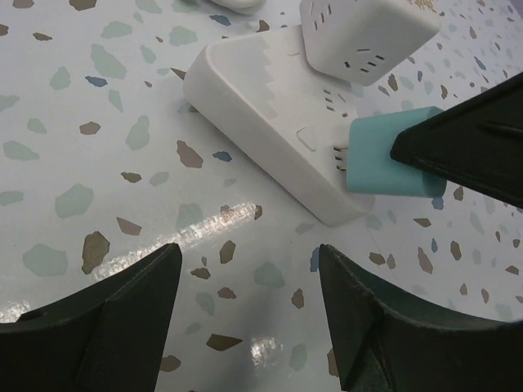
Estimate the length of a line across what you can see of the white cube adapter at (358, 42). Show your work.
Physical size ≈ 6.8 cm
Edge pixels: (305, 42), (425, 42)
Apparent size = 425 − 305 = 120 px
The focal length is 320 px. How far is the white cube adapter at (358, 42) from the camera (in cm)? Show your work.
Depth = focal length × physical size / apparent size = 320 × 6.8 / 120 = 18.1 cm
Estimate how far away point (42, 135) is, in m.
0.163
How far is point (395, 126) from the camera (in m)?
0.152
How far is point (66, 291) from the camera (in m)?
0.146
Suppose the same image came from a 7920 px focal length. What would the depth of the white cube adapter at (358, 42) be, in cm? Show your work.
Depth = focal length × physical size / apparent size = 7920 × 6.8 / 120 = 448.8 cm
